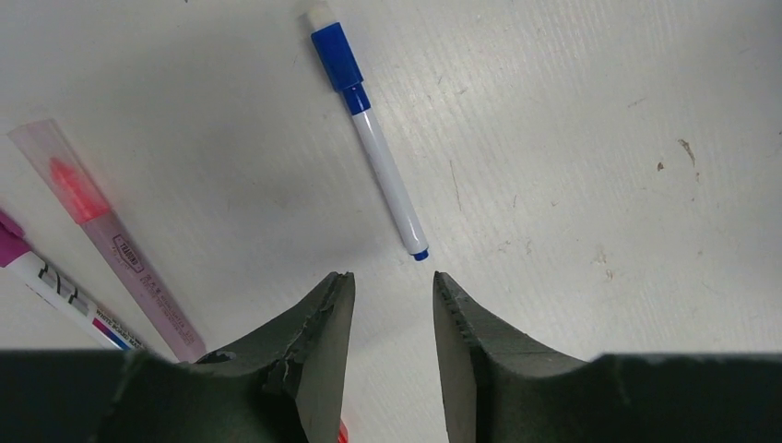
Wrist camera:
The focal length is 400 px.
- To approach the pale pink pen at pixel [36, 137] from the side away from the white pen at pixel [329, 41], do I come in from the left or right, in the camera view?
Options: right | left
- left
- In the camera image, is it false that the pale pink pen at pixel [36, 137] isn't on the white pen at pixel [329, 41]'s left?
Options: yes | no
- yes
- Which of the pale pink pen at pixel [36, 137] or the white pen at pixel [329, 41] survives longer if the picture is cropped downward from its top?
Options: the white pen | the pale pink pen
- the pale pink pen
